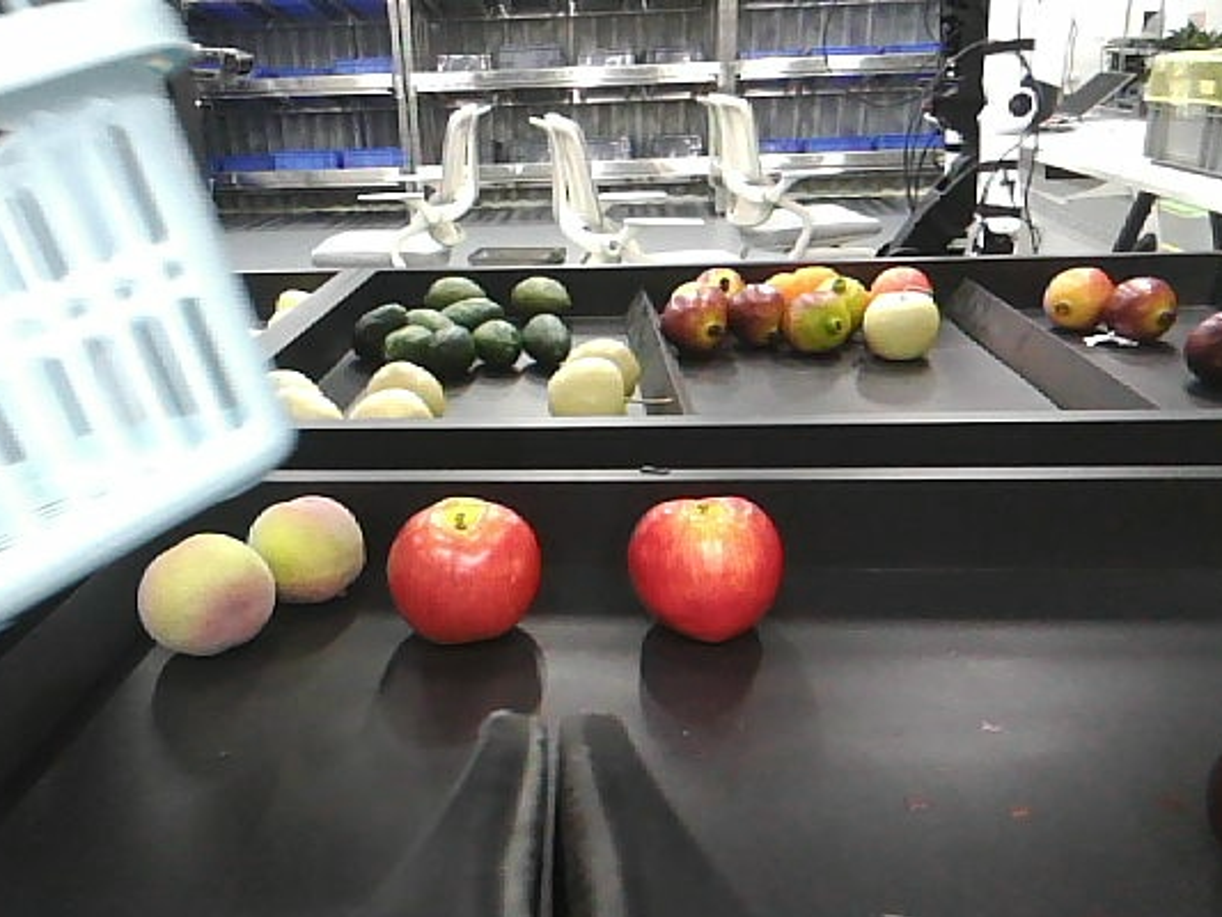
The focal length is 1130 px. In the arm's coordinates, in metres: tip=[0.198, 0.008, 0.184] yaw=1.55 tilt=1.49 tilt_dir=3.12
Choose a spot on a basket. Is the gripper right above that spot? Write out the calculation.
Basket: at (47, 390)
Spot straight below the gripper: below the image
Offset right in the image: about -0.175 m
Offset up in the image: about 0.289 m
Image right, in the arm's axes = (cos(yaw), sin(yaw)) = (cos(1.55), sin(1.55)) = (0.021, 1.000)
Image up, in the arm's axes = (-sin(yaw), cos(yaw)) = (-1.000, 0.021)
Move = offset right * image right + offset up * image up = -0.175 * (0.021, 1.000) + 0.289 * (-1.000, 0.021) = (-0.293, -0.169) m
New position = tip + move = (0.198, 0.008) + (-0.293, -0.169) = (-0.095, -0.161) m
Distance to move = sqrt((-0.293)^2 + (-0.169)^2) = 0.338 m
Lined up (within 0.02 m)? 0.338 >= 0.02, so no
